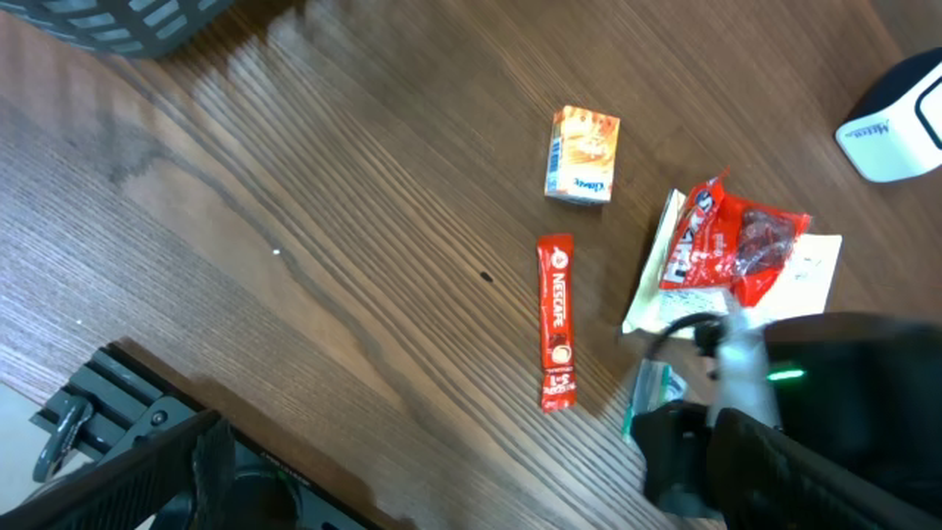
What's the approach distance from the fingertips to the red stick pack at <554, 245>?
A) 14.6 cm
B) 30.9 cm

B)

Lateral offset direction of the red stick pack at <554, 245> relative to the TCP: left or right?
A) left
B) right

B)

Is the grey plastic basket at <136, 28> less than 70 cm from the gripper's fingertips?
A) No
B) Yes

B)

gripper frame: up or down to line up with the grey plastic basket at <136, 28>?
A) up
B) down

A)

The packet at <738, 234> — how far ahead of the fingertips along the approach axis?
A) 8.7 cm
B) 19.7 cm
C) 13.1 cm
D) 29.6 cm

D)

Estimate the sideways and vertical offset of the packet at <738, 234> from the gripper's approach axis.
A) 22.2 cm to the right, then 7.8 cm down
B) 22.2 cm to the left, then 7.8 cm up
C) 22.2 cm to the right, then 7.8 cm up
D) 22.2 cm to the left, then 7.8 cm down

A)

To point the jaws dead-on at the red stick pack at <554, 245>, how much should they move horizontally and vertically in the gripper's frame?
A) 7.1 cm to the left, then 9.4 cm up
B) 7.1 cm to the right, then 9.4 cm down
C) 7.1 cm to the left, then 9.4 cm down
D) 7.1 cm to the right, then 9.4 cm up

B)

